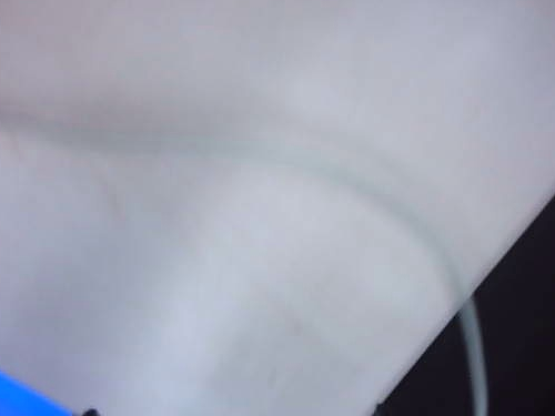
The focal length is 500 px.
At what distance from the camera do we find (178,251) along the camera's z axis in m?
0.222

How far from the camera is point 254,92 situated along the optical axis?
0.206 m

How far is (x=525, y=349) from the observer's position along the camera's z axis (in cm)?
21.7

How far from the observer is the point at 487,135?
0.666 feet

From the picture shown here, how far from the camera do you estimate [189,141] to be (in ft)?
0.695

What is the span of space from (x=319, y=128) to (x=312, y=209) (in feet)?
0.111

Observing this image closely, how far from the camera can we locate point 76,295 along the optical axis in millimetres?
229

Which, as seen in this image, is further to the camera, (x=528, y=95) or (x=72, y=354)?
(x=72, y=354)

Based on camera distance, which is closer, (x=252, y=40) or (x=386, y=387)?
(x=252, y=40)

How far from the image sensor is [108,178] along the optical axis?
217mm

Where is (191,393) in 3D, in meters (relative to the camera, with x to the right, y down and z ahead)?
(-0.040, 0.086, 0.235)

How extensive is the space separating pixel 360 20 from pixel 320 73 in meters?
0.025

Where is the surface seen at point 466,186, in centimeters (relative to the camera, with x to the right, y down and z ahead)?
(7.8, -0.9, 20.7)

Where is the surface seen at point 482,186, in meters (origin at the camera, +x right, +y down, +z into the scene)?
(0.085, -0.009, 0.207)

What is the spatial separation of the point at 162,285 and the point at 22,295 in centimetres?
6.4

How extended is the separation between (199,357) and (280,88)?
126 mm

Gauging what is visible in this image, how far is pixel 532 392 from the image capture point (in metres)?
0.220

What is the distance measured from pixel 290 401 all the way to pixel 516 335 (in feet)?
0.344

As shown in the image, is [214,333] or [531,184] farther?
[214,333]

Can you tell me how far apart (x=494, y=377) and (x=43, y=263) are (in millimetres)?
206

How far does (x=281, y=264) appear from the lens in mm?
220
